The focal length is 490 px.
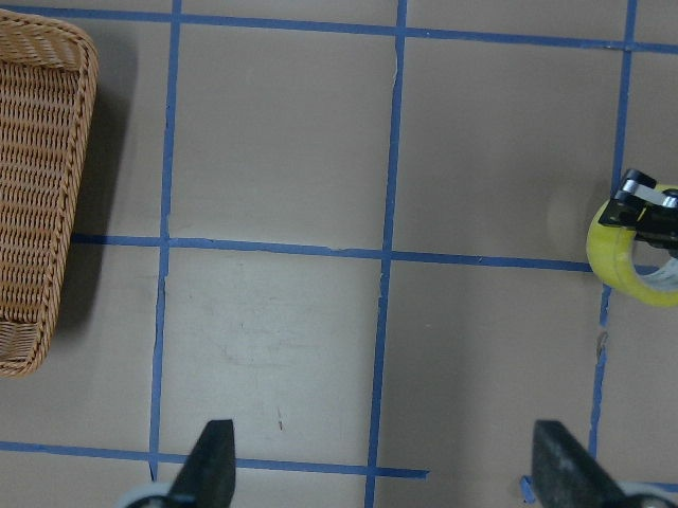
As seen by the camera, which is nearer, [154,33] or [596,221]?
[596,221]

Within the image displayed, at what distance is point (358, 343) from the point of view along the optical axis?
0.537 m

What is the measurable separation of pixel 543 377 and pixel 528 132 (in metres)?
0.267

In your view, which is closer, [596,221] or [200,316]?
[596,221]

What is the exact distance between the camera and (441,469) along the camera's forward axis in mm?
541

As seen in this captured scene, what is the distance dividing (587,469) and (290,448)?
47.0 centimetres

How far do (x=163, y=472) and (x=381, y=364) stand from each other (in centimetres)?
27.1

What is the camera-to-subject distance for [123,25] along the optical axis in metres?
0.527

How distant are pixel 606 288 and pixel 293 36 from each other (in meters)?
0.434

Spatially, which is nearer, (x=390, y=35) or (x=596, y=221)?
(x=596, y=221)

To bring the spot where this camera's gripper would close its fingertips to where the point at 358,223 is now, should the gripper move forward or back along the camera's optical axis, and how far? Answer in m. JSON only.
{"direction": "forward", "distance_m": 0.372}

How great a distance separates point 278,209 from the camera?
53.2 cm

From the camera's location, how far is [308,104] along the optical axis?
0.528 m

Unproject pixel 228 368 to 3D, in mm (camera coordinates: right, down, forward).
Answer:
(-127, 127, 539)

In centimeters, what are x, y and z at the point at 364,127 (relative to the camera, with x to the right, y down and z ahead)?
(2.3, -13.6, 52.8)

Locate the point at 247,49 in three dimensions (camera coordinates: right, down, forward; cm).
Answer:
(-10.4, -22.0, 52.6)

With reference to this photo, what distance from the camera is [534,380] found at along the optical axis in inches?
21.12

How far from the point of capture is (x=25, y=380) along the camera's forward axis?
21.26 inches

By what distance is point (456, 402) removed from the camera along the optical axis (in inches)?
21.18

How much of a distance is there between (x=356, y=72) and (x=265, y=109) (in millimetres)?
106

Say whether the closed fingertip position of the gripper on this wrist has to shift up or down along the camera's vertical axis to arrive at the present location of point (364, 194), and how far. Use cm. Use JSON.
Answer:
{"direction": "up", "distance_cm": 12.3}

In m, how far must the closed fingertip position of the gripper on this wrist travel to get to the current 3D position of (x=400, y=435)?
0.408

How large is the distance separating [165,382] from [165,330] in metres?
0.058

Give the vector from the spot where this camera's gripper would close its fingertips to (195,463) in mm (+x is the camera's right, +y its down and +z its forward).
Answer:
(-48, -7, -40)

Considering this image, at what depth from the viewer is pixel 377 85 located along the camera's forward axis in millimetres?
527
